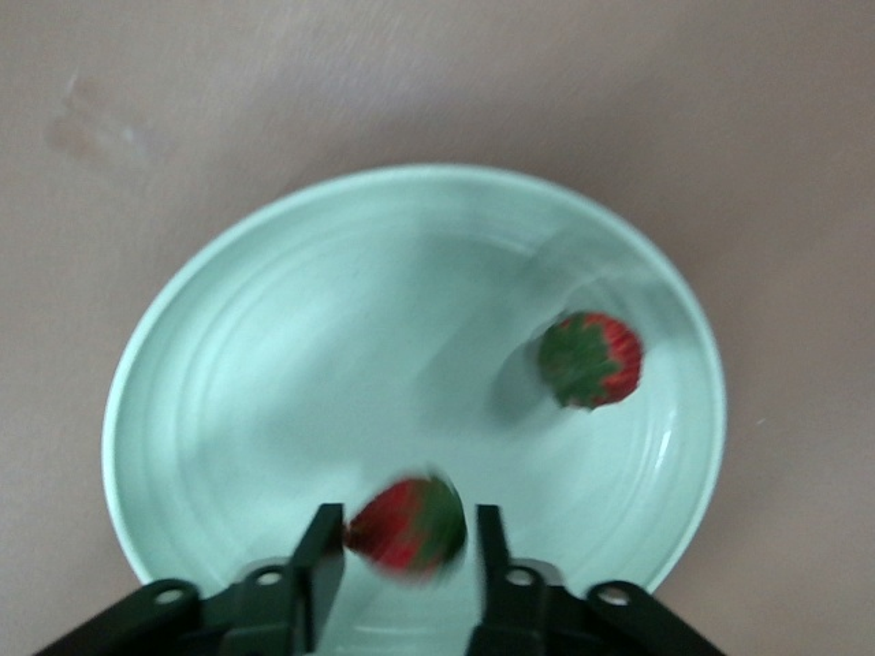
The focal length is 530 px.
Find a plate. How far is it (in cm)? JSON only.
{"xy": [275, 384], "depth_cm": 17.8}
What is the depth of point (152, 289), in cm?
16.7
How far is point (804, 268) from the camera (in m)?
0.192
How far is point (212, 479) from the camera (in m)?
0.182
